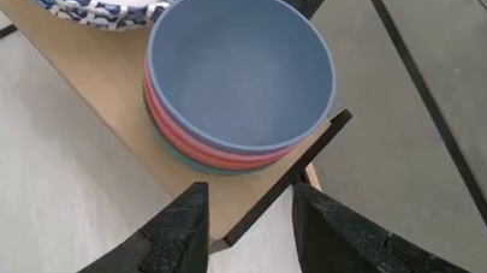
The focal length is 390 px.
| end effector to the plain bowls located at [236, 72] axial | 0.25 metres |
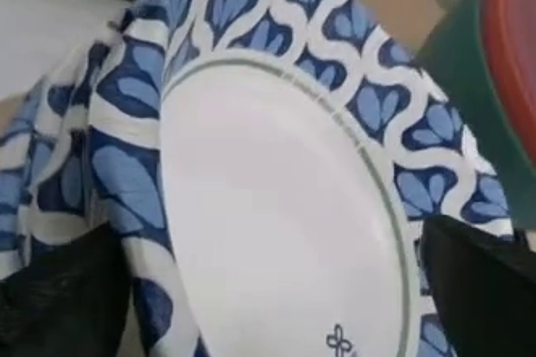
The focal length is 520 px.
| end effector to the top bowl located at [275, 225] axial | 0.06 metres |
